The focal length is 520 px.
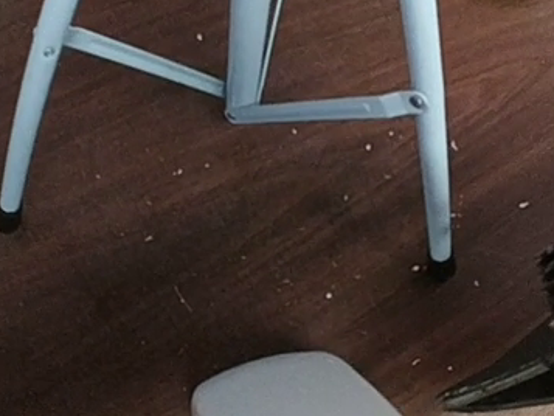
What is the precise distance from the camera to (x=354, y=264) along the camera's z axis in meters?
0.33

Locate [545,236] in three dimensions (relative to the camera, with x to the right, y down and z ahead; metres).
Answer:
(0.198, 0.020, 0.351)

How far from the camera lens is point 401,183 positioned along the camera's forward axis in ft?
1.16

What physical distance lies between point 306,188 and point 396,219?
0.06 meters

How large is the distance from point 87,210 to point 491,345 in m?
0.28

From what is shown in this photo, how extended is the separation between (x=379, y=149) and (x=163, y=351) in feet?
0.65

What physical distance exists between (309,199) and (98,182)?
139 millimetres

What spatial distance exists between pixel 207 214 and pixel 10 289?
0.14 meters

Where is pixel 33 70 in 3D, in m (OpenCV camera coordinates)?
(-0.106, -0.059, 0.206)

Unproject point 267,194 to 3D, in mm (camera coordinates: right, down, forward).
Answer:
(-6, -9, 340)

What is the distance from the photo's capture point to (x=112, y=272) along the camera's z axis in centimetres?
31.1

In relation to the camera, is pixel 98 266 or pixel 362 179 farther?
pixel 362 179

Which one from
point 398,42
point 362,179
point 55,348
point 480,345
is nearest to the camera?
point 55,348

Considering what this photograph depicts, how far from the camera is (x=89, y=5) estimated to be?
0.38 m

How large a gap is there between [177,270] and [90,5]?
230 mm

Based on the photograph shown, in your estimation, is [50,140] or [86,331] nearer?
[86,331]

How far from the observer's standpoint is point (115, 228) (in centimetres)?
32.1

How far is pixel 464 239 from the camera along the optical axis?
0.34 m

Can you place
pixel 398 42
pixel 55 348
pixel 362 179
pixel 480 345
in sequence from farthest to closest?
pixel 398 42, pixel 362 179, pixel 480 345, pixel 55 348

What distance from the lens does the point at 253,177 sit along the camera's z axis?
0.34 metres

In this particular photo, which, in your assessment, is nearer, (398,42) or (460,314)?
(460,314)

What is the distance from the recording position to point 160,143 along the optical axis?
1.134 ft

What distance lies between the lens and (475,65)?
0.40m
